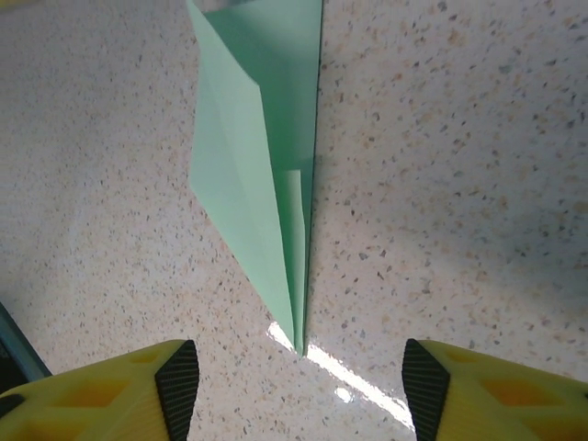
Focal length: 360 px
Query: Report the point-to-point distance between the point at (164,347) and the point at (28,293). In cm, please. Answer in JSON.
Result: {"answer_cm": 38.4}
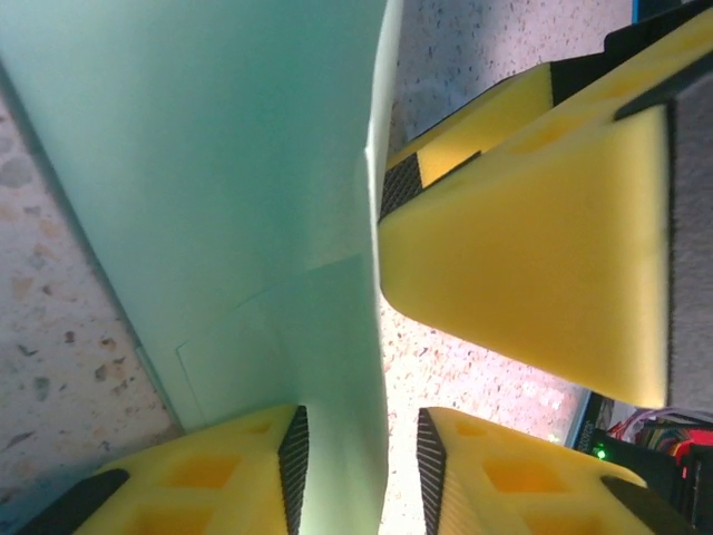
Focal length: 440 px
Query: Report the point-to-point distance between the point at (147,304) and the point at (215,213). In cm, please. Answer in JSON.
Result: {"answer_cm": 1.9}
